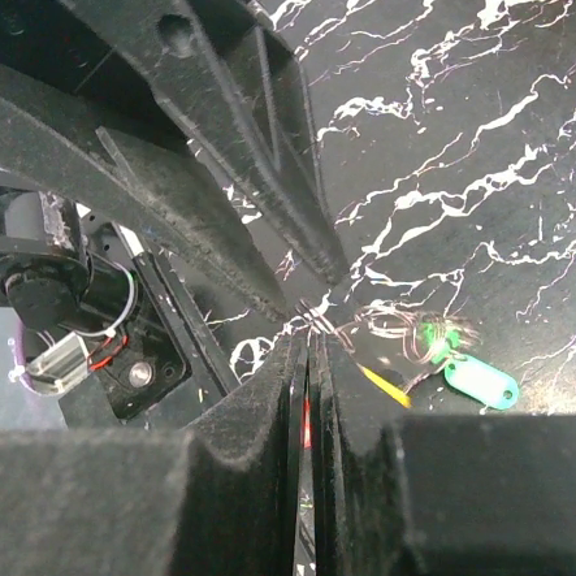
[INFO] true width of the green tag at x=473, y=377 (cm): 2.2
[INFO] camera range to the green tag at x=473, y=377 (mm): 331
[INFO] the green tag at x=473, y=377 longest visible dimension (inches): 1.9
